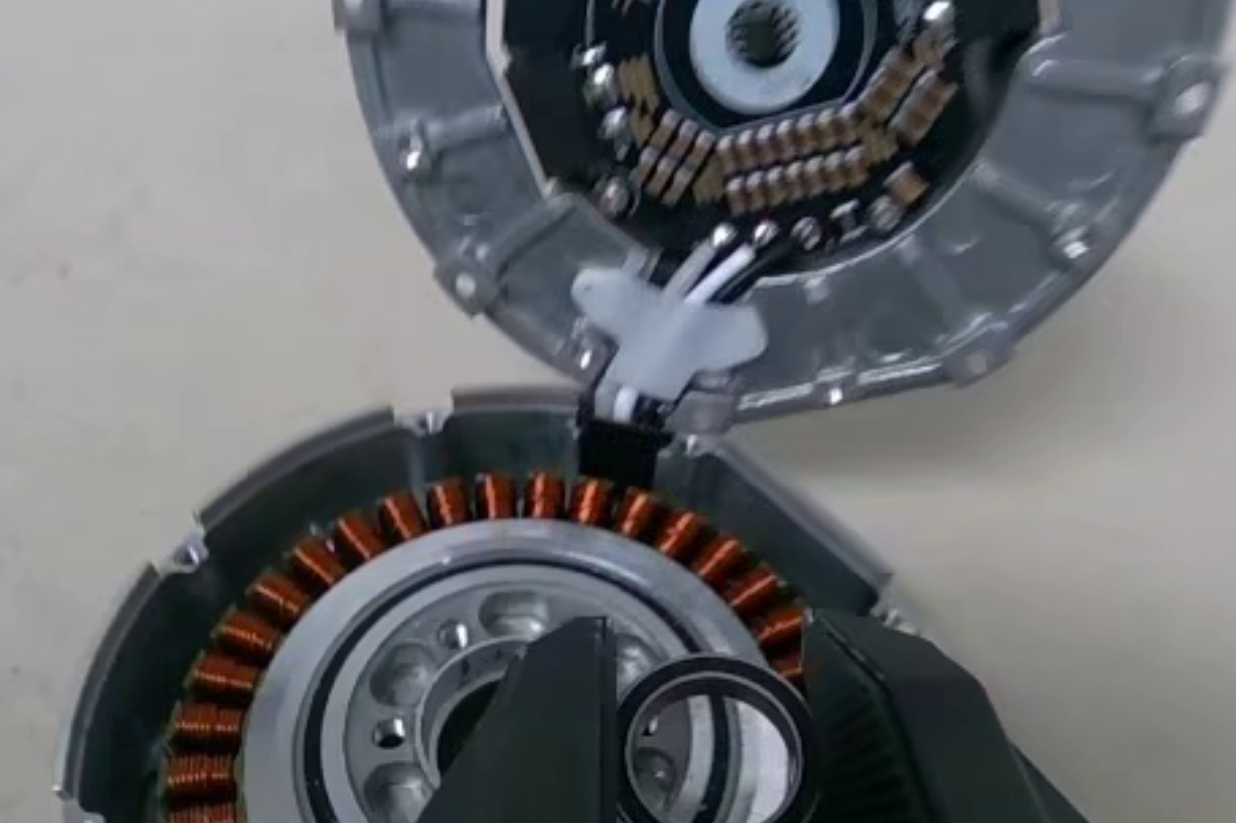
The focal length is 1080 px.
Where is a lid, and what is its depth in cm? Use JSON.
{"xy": [761, 148], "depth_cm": 12.8}
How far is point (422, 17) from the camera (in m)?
0.122
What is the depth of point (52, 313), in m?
0.190
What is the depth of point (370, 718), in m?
0.120
